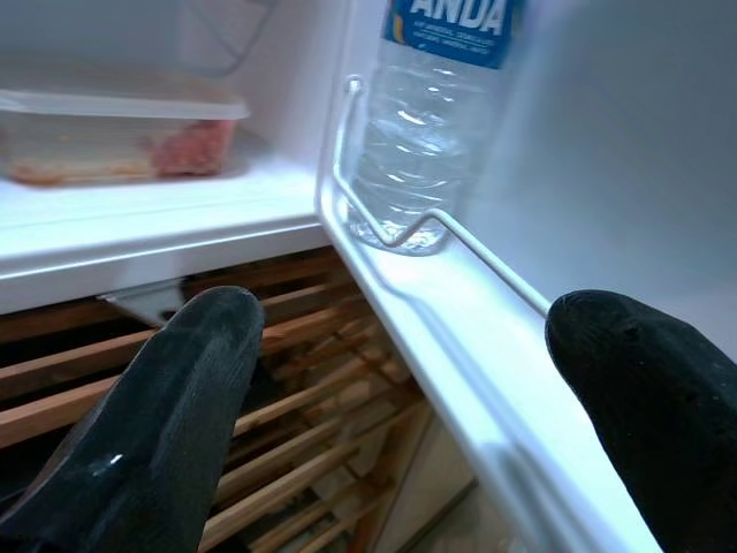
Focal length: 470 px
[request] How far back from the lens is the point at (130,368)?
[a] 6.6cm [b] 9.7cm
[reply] a
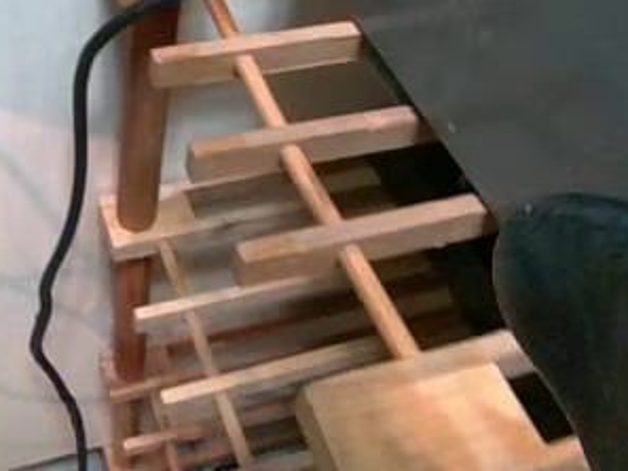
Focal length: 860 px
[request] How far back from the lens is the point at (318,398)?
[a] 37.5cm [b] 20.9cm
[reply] b
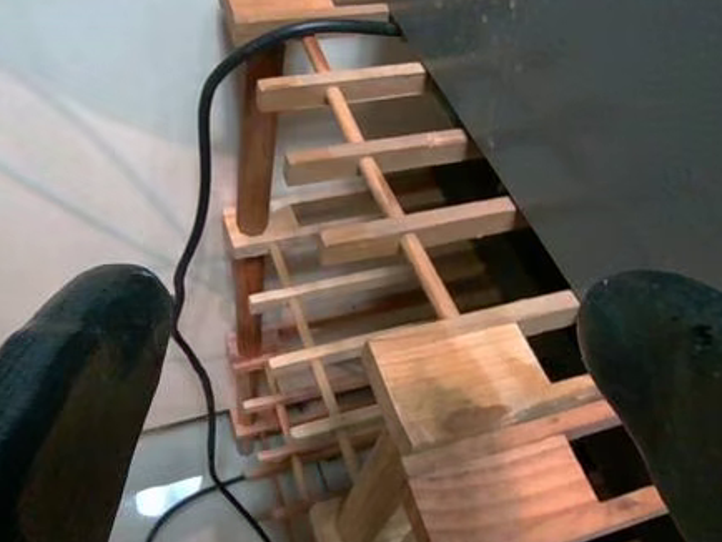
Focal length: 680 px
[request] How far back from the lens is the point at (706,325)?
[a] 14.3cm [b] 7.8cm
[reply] b
